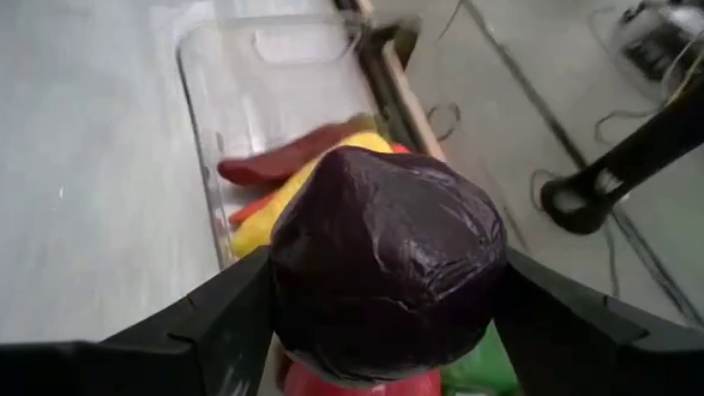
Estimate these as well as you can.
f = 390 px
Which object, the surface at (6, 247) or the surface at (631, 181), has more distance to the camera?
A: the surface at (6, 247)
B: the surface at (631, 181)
B
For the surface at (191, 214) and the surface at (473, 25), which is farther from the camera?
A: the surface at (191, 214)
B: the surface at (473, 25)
B
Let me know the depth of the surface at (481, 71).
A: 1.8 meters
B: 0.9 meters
A
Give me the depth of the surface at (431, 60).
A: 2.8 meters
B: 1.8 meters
B
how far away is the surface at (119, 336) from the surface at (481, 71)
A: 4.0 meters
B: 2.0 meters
B
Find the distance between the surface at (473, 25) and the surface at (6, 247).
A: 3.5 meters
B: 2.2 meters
B
